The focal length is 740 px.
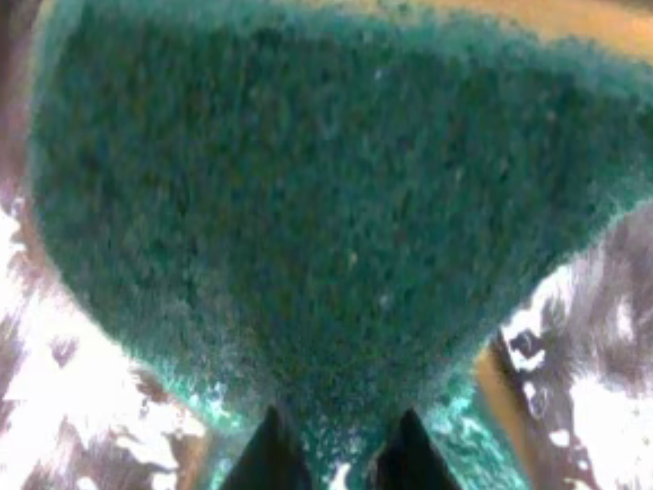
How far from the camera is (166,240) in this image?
0.09m

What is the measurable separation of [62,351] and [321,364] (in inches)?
1.38

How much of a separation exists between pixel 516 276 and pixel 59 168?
5.6 centimetres

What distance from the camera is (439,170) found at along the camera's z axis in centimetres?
8.2

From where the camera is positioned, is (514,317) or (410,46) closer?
(410,46)

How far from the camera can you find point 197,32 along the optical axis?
0.244ft

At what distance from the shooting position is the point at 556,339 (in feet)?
0.33

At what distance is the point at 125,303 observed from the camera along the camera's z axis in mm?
89

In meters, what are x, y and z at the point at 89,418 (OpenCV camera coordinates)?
(-0.032, 0.023, 0.102)

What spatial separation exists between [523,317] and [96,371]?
57 millimetres

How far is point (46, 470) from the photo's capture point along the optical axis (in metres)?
0.10

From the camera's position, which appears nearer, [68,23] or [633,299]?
[68,23]

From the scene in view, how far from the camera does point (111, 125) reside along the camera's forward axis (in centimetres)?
8.0

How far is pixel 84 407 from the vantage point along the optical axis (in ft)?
0.33

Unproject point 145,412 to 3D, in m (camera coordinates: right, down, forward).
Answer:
(-0.024, 0.022, 0.102)

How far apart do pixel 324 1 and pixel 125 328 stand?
0.151ft

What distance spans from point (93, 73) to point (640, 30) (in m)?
0.06

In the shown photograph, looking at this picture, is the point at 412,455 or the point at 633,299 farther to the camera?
the point at 633,299

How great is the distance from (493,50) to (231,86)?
0.03m

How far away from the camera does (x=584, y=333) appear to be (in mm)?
102

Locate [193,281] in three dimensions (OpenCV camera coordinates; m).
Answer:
(-0.015, 0.004, 0.086)
